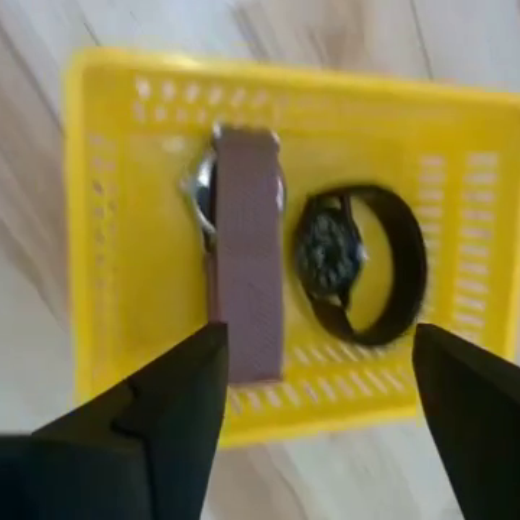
Prompt: How far does the hand have to reach forward to get level with the yellow tray @ column 429, row 139?
a: 51 millimetres b: 104 millimetres
Response: b: 104 millimetres

Prompt: How far away along the pointing direction is the watch dial @ column 327, row 250 from the gripper fingertips?
a: 56 millimetres b: 39 millimetres c: 80 millimetres d: 116 millimetres
Response: c: 80 millimetres

Prompt: If I want the fingers aimed exactly at the yellow tray @ column 429, row 139, how do I shift them without going forward?
a: 52 millimetres to the left and 35 millimetres down b: 52 millimetres to the right and 35 millimetres up c: 52 millimetres to the right and 35 millimetres down d: 52 millimetres to the left and 35 millimetres up
Response: b: 52 millimetres to the right and 35 millimetres up

Prompt: how far is the watch dial @ column 327, row 250 off the gripper centerline, left or right?
Response: 8 millimetres to the right

